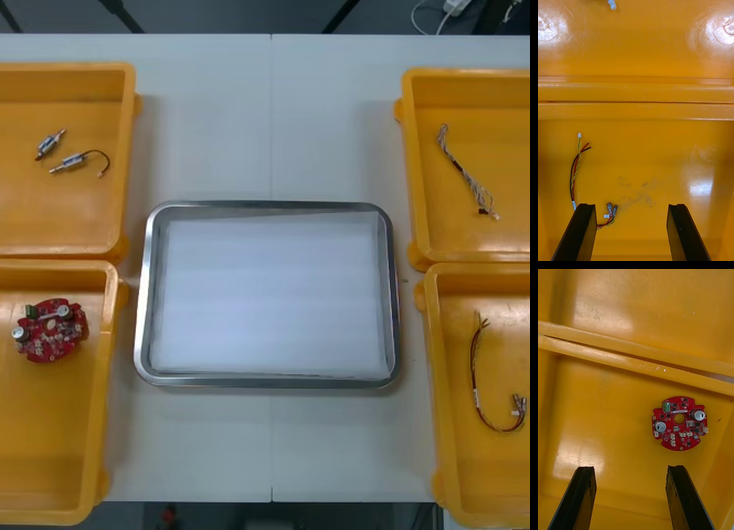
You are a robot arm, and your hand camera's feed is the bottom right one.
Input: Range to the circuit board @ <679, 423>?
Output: Close to 26.9 centimetres.
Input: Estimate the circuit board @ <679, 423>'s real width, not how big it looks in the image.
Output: I'd put it at 8.9 centimetres.
